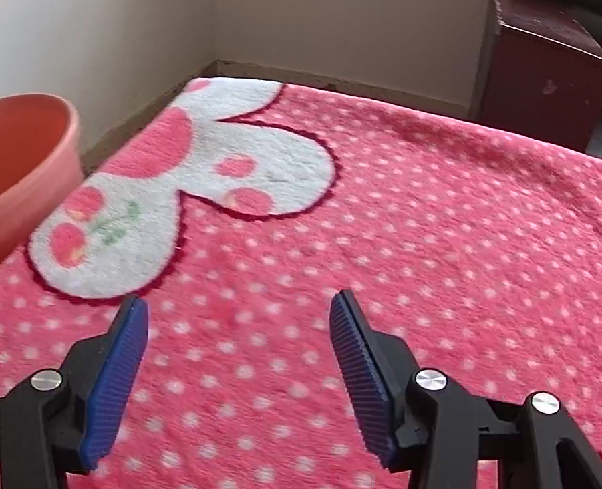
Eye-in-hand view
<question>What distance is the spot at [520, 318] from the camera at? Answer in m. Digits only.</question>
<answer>0.221</answer>
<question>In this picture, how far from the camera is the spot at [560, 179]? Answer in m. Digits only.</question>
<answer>0.299</answer>
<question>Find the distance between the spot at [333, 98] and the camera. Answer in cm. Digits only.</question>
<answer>36.0</answer>
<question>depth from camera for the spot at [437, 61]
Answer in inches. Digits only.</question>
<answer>46.9</answer>
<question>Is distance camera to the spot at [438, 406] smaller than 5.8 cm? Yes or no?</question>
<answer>No</answer>
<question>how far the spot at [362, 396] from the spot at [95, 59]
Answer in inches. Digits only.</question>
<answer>45.8</answer>
